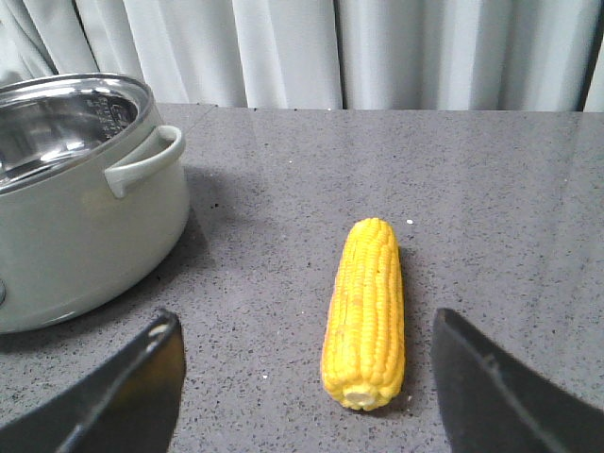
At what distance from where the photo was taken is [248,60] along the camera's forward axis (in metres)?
0.682

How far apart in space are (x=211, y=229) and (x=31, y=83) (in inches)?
9.15

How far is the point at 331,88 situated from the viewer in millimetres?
668

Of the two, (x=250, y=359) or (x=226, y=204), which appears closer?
(x=250, y=359)

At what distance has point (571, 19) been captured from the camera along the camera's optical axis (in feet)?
1.749

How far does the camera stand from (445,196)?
46.0 centimetres

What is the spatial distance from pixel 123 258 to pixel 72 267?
0.037m

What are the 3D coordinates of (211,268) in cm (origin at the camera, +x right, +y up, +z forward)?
(-8.5, -4.7, 41.6)

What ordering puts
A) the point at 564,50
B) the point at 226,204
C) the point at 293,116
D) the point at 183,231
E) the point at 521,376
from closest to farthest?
the point at 521,376
the point at 183,231
the point at 226,204
the point at 564,50
the point at 293,116

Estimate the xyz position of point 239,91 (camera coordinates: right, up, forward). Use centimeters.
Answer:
(-10.5, 19.9, 73.2)

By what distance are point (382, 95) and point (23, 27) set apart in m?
0.614

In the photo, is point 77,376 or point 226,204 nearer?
point 77,376

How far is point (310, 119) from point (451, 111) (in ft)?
0.621

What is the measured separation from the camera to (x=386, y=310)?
29.6 cm

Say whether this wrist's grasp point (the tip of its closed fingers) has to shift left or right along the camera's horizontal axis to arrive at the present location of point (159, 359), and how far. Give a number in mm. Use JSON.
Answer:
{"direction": "left", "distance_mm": 32}

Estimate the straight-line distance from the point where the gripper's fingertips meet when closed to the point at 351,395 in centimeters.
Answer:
17.3

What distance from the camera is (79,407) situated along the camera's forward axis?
0.076m

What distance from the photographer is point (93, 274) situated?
0.352m

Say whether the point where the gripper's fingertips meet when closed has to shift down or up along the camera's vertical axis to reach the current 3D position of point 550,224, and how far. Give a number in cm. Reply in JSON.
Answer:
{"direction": "up", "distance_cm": 2.5}

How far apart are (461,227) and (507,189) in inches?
3.11

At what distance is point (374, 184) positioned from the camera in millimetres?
493

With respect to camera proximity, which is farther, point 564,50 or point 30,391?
point 564,50

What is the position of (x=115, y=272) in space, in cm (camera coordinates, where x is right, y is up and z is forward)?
(-14.9, -4.4, 36.4)

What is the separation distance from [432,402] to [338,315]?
0.078 m

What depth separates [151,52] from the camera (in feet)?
2.389

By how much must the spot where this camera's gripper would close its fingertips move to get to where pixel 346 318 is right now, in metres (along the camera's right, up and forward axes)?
(0.025, -0.033, 0.176)

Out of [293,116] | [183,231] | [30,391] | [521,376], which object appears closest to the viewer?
[521,376]
